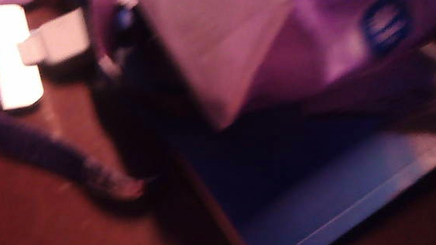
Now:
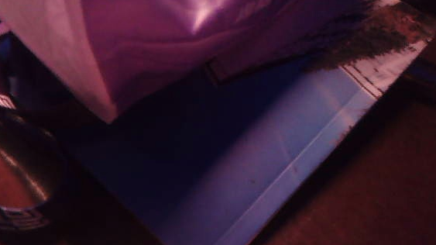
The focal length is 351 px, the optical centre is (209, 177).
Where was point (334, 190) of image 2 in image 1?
[379, 235]
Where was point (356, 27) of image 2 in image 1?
[426, 104]
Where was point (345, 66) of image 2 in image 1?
[412, 135]
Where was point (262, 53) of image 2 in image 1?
[348, 102]
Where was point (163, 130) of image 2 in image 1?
[253, 144]
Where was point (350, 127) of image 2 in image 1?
[404, 188]
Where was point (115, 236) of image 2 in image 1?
[195, 223]
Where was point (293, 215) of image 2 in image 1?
out of view
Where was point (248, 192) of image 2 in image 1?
[316, 219]
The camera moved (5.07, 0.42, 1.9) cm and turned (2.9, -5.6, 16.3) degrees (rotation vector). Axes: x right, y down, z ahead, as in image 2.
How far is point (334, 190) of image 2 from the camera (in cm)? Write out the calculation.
Same point in image 1: (379, 235)
Lens distortion: small
Corrected for the turn = (379, 235) rotated by (-2.9, 5.6, -16.3) degrees = (437, 198)
Shift in x = 437 - 334 = 103 px
Pixels from centre = 437 - 209 = 228 px
Depth = (focal length · move right - pixels from centre · move ahead) / shift = (351 · 5.07 - 228 · 1.9) / 103 = (1779.57 - 433.2) / 103 = 1346.37 / 103 = 13.1 cm
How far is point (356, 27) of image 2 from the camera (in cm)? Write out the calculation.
Same point in image 1: (426, 104)
Lens distortion: small
Corrected for the turn = (426, 104) rotated by (-2.9, 5.6, -16.3) degrees = (443, 52)
Shift in x = 443 - 356 = 87 px
Pixels from centre = 443 - 209 = 234 px
Depth = (focal length · move right - pixels from centre · move ahead) / shift = (351 · 5.07 - 234 · 1.9) / 87 = (1779.57 - 444.6) / 87 = 1334.97 / 87 = 15.3 cm
